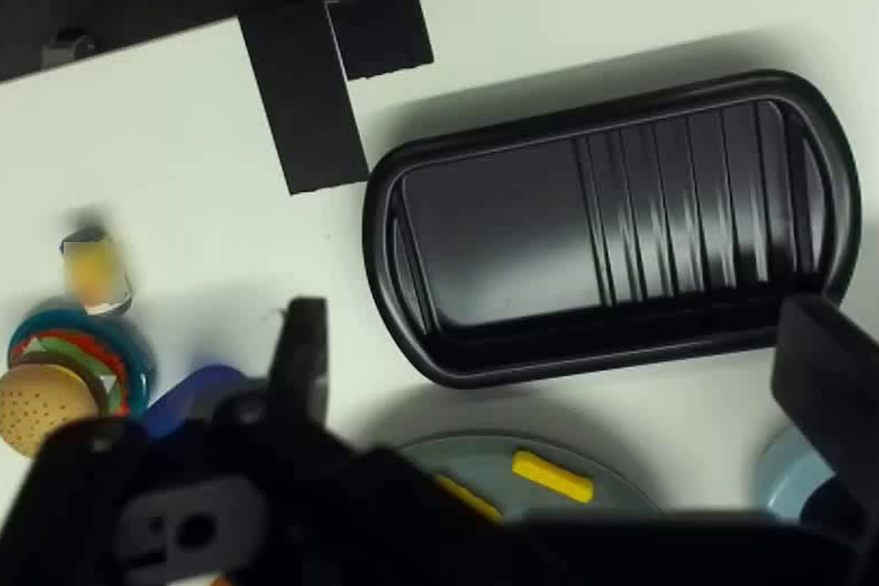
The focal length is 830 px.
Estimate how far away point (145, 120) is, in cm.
49.9
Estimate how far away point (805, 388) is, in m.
0.149
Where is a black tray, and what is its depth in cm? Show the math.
Position in the image: (599, 235)
Edges: (371, 289), (857, 189)
Size in pixels = sqrt((857 - 371)^2 + (289 - 189)^2) = 496 px
Actual size: about 26.3 cm
Depth = focal length * actual size / size in pixels = 830 * 26.3 / 496 = 44.0 cm
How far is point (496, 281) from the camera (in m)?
0.499
